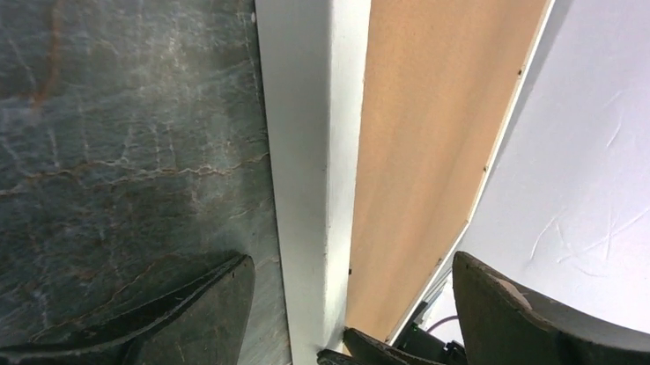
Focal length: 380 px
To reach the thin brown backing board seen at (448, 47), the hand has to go right.
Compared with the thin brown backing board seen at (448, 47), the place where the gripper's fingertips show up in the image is lower.
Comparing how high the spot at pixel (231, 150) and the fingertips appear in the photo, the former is higher.
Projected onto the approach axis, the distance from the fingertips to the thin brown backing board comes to 5.4in.
